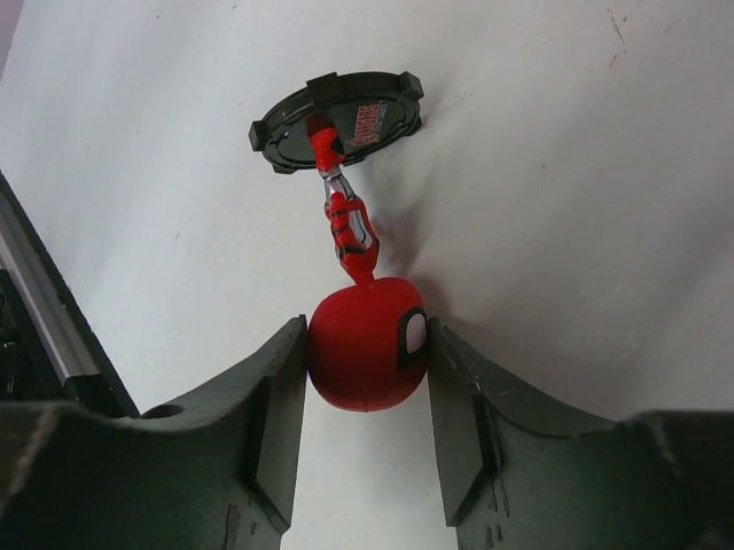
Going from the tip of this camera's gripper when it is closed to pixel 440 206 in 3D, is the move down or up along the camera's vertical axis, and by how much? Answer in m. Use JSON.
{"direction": "up", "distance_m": 0.042}

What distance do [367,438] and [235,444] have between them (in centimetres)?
10.2

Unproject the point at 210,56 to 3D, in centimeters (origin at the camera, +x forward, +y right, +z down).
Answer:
(24.2, -8.8, -12.1)

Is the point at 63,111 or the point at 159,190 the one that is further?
the point at 63,111

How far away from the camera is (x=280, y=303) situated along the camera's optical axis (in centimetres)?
19.6

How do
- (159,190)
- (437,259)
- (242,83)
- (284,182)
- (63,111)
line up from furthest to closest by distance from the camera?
(63,111) > (159,190) > (242,83) > (284,182) > (437,259)

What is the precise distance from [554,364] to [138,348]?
0.228 m

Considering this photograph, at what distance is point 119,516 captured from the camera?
45mm

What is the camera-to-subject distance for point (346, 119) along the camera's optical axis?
13.8 cm

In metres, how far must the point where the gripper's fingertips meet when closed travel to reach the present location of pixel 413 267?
0.028

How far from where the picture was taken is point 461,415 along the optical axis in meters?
0.094

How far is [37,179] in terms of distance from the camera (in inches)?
14.40

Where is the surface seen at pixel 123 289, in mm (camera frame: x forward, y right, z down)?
(272, -152, 7)

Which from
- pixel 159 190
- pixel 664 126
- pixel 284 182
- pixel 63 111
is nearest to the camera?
pixel 664 126

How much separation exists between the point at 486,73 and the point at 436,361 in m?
0.098

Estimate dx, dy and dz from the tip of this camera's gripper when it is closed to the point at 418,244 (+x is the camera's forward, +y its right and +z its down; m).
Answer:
(0.010, 0.017, -0.029)

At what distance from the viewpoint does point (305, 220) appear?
0.628ft

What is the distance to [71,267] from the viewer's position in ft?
1.036

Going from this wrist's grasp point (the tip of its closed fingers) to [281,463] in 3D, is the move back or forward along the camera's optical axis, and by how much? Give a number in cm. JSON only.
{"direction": "back", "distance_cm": 4.6}

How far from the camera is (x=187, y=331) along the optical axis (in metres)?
0.232

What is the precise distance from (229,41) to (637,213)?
21.3 centimetres

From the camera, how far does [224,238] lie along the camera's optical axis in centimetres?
22.1

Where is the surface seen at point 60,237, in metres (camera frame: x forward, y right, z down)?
(0.330, -0.232, -0.030)

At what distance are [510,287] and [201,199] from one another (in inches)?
6.66

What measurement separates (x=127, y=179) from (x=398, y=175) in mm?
201

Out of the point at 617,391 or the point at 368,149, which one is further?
the point at 368,149
